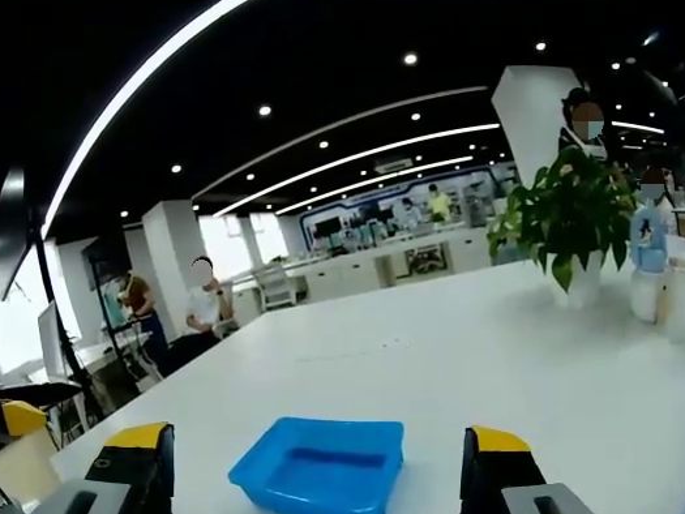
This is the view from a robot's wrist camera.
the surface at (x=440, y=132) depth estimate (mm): 4262
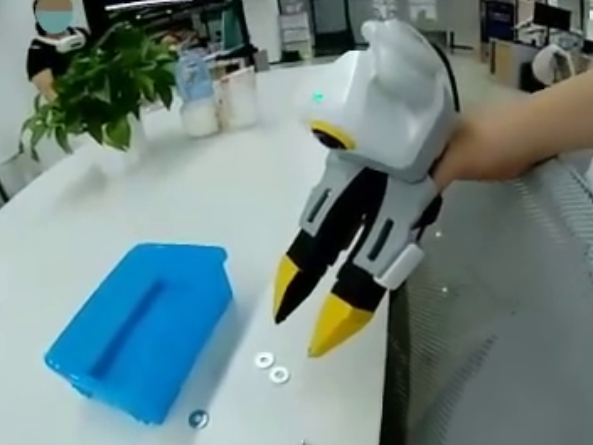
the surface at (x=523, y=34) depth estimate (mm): 3638
